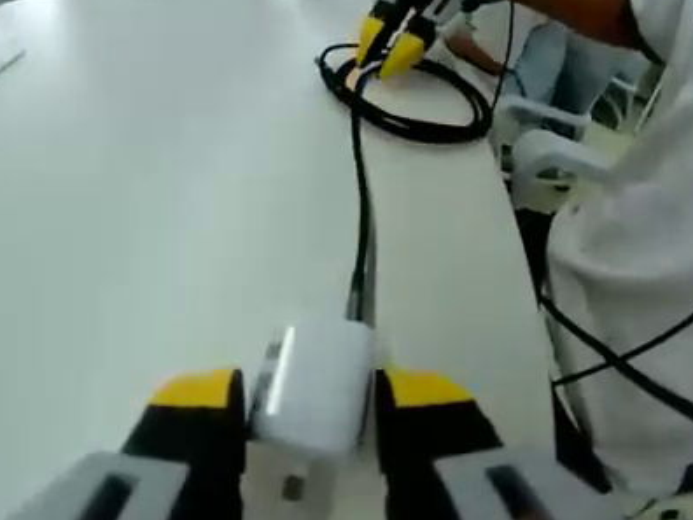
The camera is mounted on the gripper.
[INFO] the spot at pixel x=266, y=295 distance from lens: 168 mm
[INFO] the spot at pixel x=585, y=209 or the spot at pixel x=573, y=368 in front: the spot at pixel x=573, y=368
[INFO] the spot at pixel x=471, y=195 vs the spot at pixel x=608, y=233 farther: the spot at pixel x=608, y=233
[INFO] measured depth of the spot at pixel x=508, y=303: 183 mm
